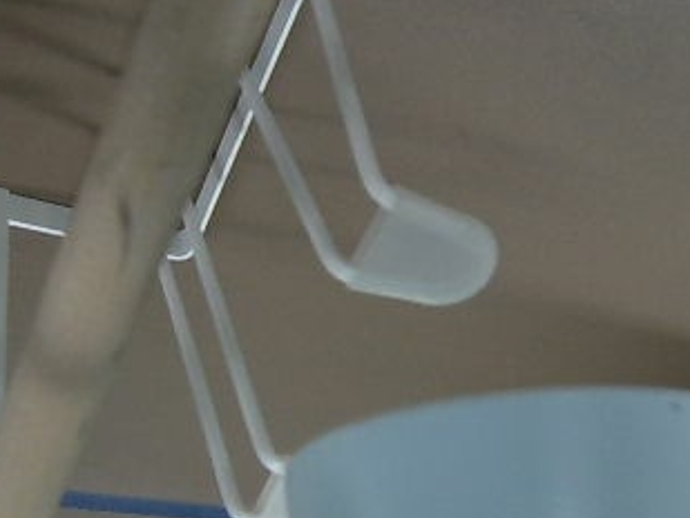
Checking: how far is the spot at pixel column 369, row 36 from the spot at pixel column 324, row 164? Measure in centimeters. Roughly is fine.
Around 5 cm
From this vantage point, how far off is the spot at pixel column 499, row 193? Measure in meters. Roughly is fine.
Around 0.37 m
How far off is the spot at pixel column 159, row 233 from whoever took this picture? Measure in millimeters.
Around 142 mm
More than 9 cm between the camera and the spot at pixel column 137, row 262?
Yes
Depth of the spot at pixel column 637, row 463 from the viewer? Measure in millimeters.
Around 109 mm
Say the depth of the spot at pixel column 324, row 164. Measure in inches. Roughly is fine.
Around 14 in
